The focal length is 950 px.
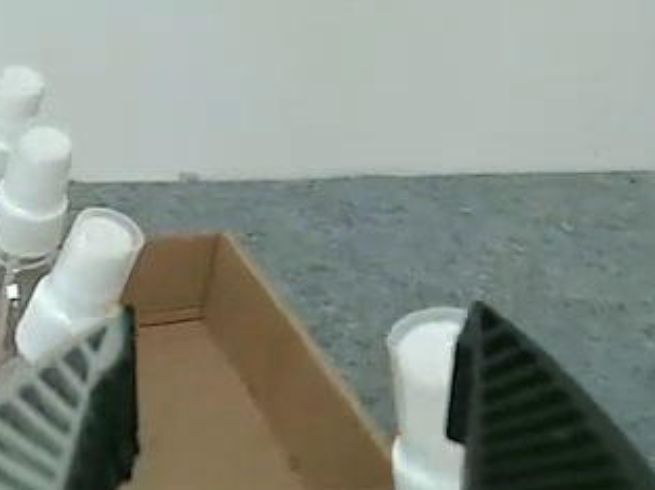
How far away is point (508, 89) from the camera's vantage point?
0.717 meters

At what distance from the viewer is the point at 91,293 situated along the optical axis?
0.252m

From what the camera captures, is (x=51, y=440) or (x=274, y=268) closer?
(x=51, y=440)

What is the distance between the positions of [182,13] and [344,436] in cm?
30.7

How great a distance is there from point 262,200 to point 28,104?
30.4 centimetres

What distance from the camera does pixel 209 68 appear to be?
0.615 m

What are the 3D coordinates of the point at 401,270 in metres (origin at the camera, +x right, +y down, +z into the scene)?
(0.045, 0.015, 0.595)

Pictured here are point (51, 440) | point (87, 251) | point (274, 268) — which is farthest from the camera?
point (274, 268)

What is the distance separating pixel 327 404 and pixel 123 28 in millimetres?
291

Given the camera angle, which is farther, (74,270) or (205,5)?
(205,5)

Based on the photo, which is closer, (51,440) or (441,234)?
(51,440)

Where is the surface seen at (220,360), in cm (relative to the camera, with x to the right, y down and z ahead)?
(-5.3, 5.7, 46.9)

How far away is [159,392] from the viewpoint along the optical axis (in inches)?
17.31

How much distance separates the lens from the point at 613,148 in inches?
31.20

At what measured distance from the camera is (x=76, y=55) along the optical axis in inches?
22.67

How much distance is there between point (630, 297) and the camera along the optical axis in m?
0.640

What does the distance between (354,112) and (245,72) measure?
9.2 centimetres

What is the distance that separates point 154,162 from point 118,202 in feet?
0.162

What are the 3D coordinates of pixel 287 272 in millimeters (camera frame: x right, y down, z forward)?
(-24, 16, 567)

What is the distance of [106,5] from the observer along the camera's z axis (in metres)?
0.563

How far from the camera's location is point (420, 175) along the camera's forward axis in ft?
2.317

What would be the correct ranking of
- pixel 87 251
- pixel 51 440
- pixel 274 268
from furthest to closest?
pixel 274 268
pixel 87 251
pixel 51 440

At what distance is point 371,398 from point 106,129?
0.841ft
